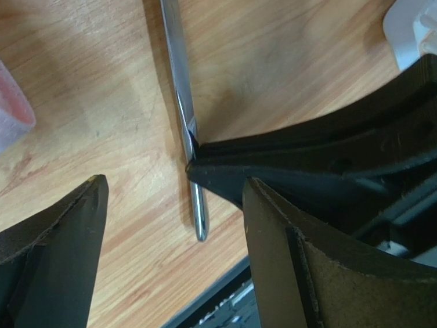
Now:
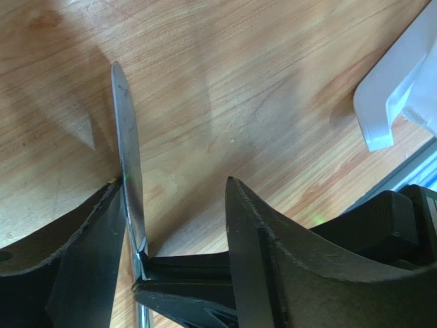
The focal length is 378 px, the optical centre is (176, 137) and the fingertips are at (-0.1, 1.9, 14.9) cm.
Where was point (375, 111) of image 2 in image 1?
[404, 33]
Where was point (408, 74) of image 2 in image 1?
out of view
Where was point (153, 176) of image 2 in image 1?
[224, 80]
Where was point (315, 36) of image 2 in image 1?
out of view
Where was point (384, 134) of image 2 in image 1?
[412, 50]
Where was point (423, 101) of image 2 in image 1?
out of view
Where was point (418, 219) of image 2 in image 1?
out of view
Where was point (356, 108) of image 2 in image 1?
[386, 32]
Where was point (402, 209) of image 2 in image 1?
out of view
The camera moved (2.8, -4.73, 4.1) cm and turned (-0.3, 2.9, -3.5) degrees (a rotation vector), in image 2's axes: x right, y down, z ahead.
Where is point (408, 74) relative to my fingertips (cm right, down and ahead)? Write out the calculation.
Same point in image 1: out of view, so can't triangulate
Depth by eye ≈ 20.5 cm
Right of the camera = (x - centre x) * depth / focal length = (408 - 176) * 20.5 / 378 = 12.6 cm
Down from the camera = (y - centre y) * depth / focal length = (74 - 137) * 20.5 / 378 = -3.4 cm
Offset = (right, down, depth) - fingertips = (12.6, -3.4, 20.5) - (-0.1, 1.9, 14.9) = (12.7, -5.3, 5.6) cm
Between the fingers? no
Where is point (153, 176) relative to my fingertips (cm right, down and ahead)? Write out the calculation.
Same point in image 1: (224, 80)
Lens distortion: small
With the camera's turn undone = (224, 80) rotated by (0.3, -2.9, 3.5) degrees = (208, 81)
Shift in y = 81 - 176 = -95 px
Pixels from centre = 81 - 137 = -56 px
Depth = (focal length * move down - pixels from centre * move ahead) / shift = (378 * (-4.73) - (-56) * 4.1) / (-95) = (-1787.94 - (-229.6)) / (-95) = -1558.34 / (-95) = 16.4 cm
Right of the camera = (x - centre x) * depth / focal length = (153 - 176) * 16.4 / 378 = -1.0 cm
Down from the camera = (y - centre y) * depth / focal length = (176 - 137) * 16.4 / 378 = 1.7 cm
Offset = (right, down, depth) - fingertips = (-1.0, 1.7, 16.4) - (-0.1, 1.9, 14.9) = (-0.9, -0.2, 1.5) cm
Between the fingers? maybe
